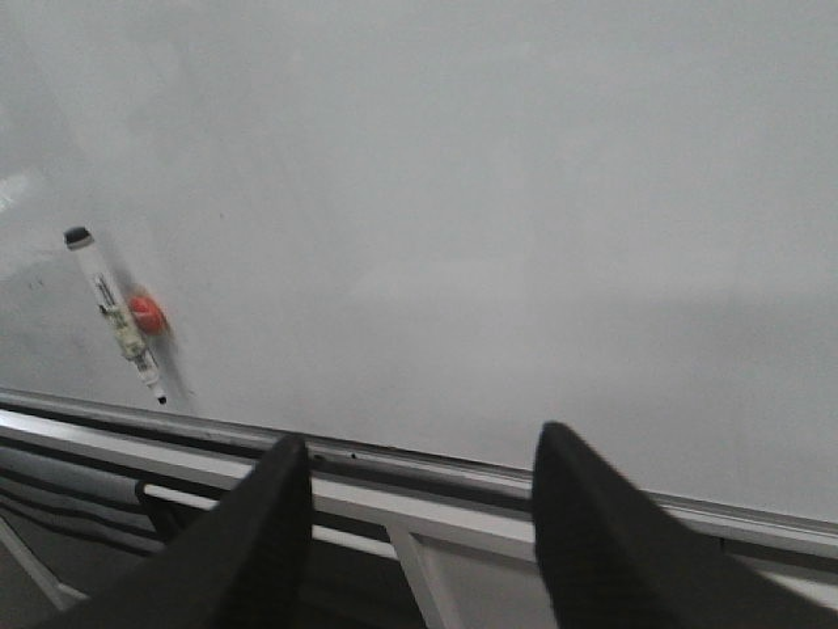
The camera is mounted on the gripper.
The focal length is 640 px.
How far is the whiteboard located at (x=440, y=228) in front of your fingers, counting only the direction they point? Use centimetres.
approximately 17.9 cm
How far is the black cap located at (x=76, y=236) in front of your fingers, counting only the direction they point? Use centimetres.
approximately 29.1 cm
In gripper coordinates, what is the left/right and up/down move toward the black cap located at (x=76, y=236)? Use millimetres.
left: 211 mm and down: 32 mm
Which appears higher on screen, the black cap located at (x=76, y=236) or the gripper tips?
the black cap located at (x=76, y=236)
